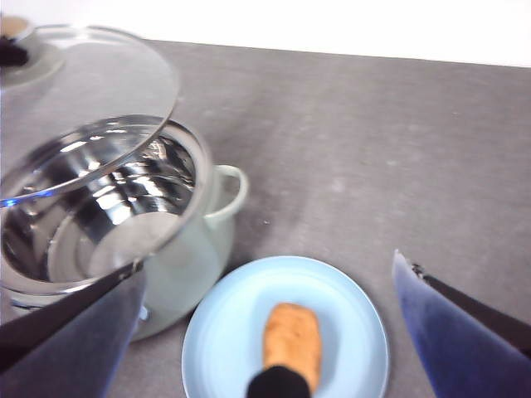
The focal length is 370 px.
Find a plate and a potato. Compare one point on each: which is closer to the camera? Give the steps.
Plate: at (332, 308), depth ≈ 40.6 cm
Potato: at (292, 340), depth ≈ 33.7 cm
Depths: 33.7 < 40.6
Answer: potato
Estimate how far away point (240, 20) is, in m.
0.766
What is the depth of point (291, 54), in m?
0.759
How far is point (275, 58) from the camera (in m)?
0.755
